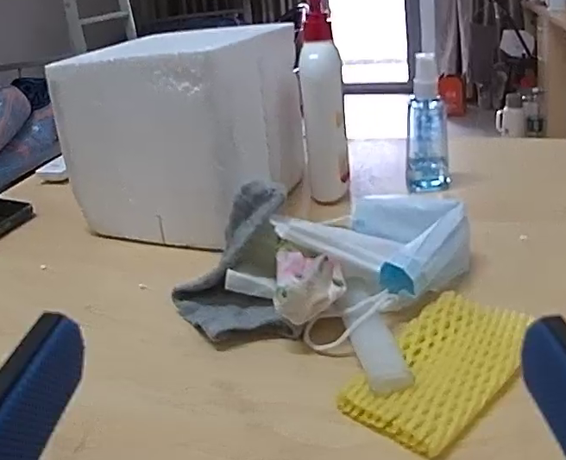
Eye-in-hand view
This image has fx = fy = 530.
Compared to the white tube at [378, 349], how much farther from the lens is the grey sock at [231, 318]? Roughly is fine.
0.05 m.
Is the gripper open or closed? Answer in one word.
Open
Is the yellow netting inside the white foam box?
No, the yellow netting is lying on the table.
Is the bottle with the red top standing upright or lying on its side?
The bottle with the red top is standing upright.
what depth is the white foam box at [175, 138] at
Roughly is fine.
0.39 m.
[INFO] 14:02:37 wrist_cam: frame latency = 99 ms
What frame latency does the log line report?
The log line reports a frame latency of 99 ms.
